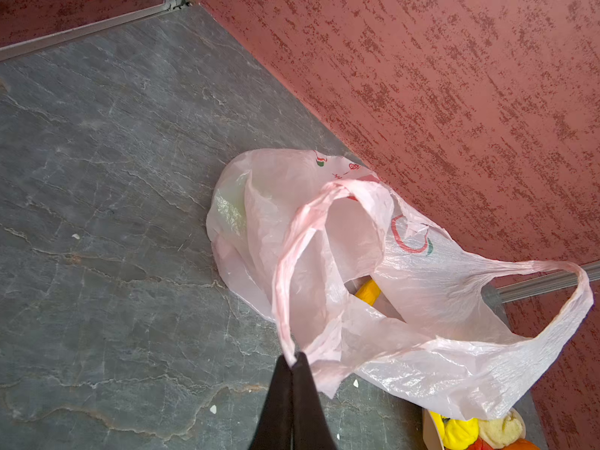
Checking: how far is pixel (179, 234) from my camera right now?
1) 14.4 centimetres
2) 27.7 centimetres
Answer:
2
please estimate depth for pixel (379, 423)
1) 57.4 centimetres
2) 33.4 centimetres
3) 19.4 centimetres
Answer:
2
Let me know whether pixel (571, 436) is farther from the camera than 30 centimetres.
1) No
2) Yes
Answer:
2
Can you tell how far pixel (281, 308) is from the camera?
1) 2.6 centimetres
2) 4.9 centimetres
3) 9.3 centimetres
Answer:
3
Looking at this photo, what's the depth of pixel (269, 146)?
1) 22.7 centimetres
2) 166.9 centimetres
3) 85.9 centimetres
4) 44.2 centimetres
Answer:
4
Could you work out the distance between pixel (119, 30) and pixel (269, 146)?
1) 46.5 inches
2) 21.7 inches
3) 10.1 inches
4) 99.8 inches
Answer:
3
